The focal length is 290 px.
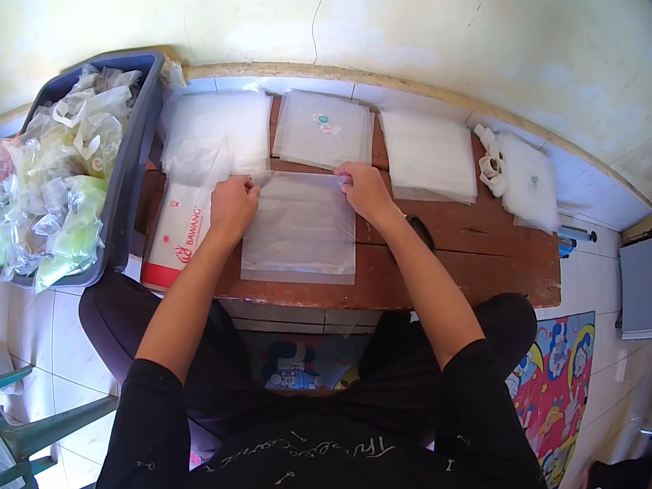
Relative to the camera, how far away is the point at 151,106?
489 millimetres

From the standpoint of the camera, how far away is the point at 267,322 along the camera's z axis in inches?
29.73

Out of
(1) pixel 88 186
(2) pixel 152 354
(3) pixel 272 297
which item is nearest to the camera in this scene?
(2) pixel 152 354

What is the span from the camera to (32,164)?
291 millimetres

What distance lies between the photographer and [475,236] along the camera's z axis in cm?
56.7

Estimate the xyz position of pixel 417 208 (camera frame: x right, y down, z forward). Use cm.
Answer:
(18.3, -7.1, 55.6)

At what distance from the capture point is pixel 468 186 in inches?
22.65

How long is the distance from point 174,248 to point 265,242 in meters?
0.162

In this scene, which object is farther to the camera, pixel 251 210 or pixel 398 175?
pixel 398 175

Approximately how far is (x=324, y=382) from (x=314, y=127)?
629 mm

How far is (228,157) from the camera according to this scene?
51.8 centimetres

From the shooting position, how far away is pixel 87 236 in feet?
1.013

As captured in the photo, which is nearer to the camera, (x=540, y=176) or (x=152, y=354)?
(x=152, y=354)

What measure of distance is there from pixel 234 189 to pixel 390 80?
428 mm

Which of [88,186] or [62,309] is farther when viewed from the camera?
[62,309]

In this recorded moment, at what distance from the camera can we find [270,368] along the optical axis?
730mm

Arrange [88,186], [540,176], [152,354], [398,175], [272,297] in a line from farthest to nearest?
[540,176]
[398,175]
[272,297]
[88,186]
[152,354]

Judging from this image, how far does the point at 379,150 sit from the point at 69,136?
1.970ft

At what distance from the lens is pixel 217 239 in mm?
393

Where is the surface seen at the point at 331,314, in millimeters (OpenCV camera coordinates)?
(17, 190, 791)

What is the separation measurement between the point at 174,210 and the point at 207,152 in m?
0.132

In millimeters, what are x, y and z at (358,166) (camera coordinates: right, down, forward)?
(56, -129, 476)

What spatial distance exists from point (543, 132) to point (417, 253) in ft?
2.210
